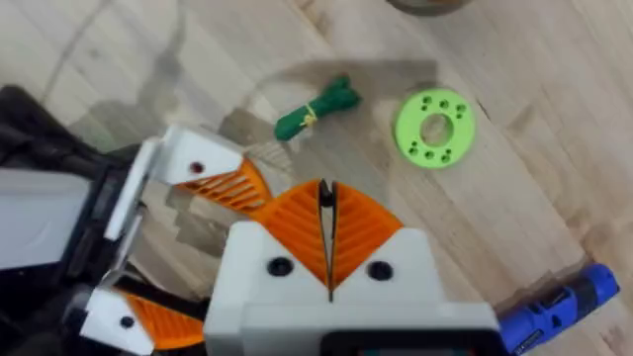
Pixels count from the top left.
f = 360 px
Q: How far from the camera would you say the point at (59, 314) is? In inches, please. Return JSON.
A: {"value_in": 9.5}
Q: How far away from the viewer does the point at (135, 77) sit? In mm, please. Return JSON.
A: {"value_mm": 397}
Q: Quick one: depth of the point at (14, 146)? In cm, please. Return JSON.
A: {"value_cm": 23.3}
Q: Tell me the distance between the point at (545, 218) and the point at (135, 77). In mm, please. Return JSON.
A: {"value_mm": 511}
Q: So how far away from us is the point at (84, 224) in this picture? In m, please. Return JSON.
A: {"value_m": 0.230}
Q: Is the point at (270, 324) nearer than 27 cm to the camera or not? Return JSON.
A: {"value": true}
